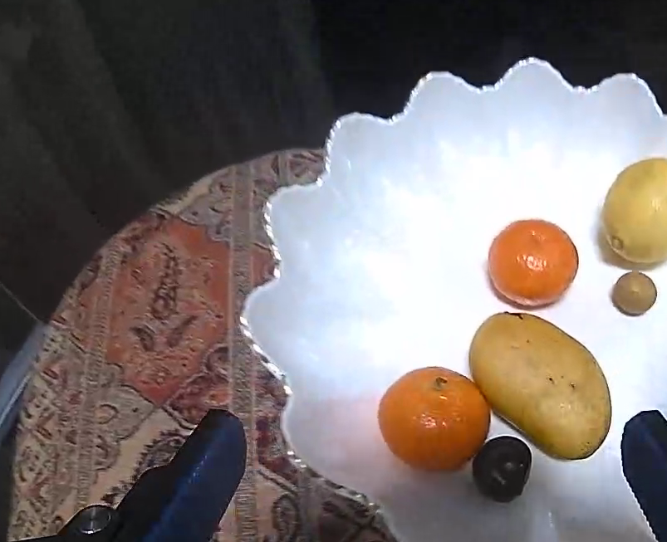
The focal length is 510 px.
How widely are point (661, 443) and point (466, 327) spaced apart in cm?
17.5

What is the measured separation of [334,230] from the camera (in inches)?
10.46

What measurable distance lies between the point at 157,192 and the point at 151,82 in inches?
4.31

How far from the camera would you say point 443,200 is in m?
0.290

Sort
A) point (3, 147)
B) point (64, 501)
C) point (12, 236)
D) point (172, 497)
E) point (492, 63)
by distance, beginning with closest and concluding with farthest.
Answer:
point (172, 497)
point (64, 501)
point (3, 147)
point (12, 236)
point (492, 63)

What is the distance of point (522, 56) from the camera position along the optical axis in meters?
0.409

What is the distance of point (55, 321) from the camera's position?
0.330 metres

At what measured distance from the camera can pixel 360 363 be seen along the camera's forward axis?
0.797 ft

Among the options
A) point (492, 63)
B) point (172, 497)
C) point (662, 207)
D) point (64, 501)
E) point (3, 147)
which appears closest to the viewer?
point (172, 497)

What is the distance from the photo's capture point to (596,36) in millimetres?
349

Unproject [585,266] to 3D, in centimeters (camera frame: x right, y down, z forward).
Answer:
(14.0, -0.3, 26.2)

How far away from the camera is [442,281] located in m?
0.273

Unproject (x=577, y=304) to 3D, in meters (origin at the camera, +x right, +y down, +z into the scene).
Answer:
(0.130, 0.018, 0.251)

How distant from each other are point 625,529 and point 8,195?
44.2cm

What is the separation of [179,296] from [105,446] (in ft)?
0.343

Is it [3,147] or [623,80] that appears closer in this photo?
[623,80]

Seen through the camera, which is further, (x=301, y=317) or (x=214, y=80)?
(x=214, y=80)

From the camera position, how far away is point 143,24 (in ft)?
1.263

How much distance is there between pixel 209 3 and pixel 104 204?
0.211 metres

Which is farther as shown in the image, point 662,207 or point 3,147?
point 3,147

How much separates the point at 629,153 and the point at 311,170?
0.213 m

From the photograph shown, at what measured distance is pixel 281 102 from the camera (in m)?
0.588

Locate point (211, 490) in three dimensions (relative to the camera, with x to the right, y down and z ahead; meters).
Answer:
(-0.026, 0.044, 0.095)
